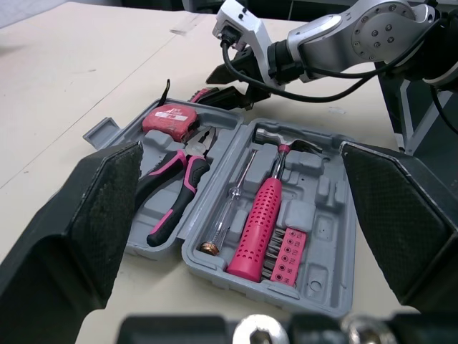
Query: Check whether the width of the pink bit strip at 282,251 is under 3.2 cm. Yes or no?
Result: Yes.
Query: Could you figure out which of the pink bit strip at 282,251 and the thin screwdriver at 230,207 is farther away?
Result: My answer is the thin screwdriver.
